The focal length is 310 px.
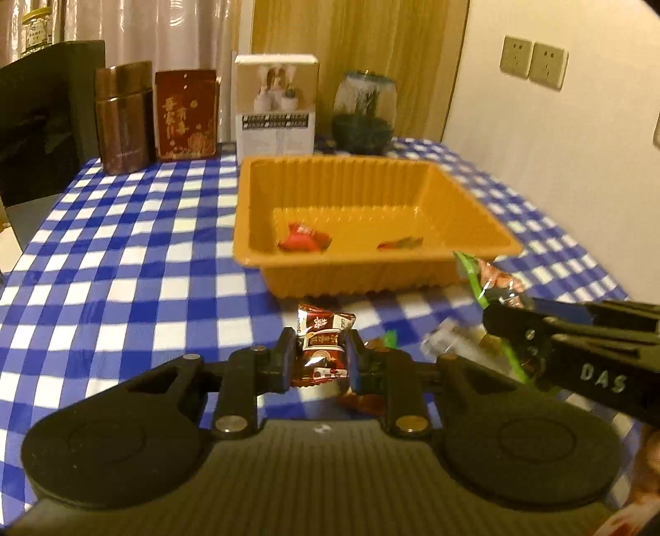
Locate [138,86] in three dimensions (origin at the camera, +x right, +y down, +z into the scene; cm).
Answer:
(-30.2, -28.7, 38.0)

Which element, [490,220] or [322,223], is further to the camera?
[322,223]

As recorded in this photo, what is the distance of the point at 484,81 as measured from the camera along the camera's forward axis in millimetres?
552

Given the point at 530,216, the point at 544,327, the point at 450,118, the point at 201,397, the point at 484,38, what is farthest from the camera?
the point at 450,118

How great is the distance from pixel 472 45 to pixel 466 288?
0.642 meters

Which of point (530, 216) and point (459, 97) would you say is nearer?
point (530, 216)

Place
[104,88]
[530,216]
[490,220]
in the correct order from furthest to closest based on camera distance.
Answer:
[530,216]
[104,88]
[490,220]

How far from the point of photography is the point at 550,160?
448 millimetres

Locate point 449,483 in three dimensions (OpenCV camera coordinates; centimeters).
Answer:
(2.3, 4.0, 4.1)

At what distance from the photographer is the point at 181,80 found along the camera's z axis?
39.7 cm

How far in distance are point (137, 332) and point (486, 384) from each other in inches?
9.75

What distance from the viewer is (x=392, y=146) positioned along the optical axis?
2.127 ft

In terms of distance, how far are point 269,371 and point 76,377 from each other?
0.651ft

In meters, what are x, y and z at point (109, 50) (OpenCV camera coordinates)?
(-0.941, -0.929, 0.866)

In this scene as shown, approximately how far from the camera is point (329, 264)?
0.731 ft

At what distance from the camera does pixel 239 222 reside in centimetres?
24.7

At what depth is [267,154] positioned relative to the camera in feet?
1.636

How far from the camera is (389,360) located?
0.095 meters

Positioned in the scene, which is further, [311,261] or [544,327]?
[311,261]

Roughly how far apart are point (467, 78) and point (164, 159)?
2.303ft

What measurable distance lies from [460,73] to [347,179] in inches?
21.00

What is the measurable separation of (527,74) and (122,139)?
0.769m

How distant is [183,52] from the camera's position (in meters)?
1.020
